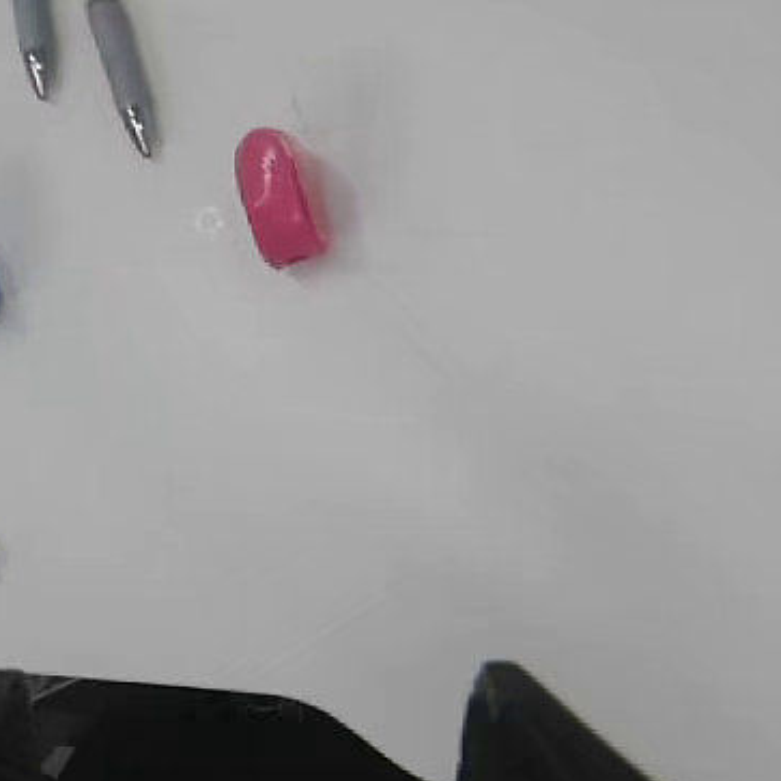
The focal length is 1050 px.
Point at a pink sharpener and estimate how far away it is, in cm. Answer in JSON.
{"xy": [280, 196], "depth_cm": 30.7}
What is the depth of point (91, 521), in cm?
36.2
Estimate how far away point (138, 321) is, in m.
0.357
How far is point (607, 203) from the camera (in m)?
0.313
